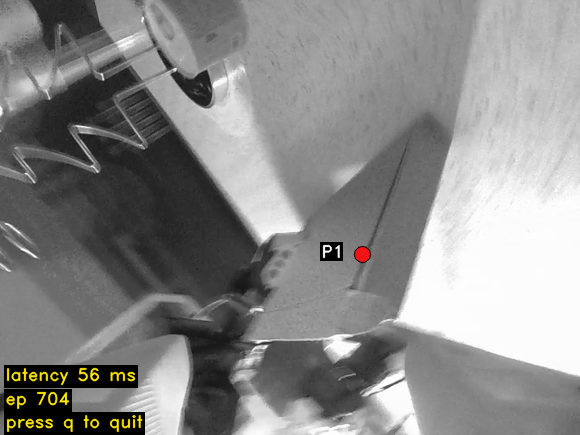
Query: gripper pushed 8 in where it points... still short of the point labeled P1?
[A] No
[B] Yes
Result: [A]
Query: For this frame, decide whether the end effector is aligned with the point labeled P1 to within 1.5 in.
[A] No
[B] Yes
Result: [A]
